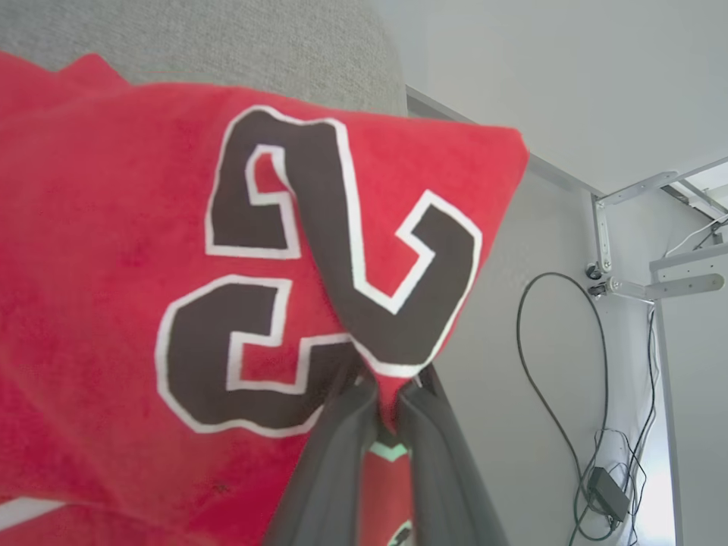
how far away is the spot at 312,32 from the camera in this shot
27.3 cm
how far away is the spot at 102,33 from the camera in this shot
19.0 cm
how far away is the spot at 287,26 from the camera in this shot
26.2 cm
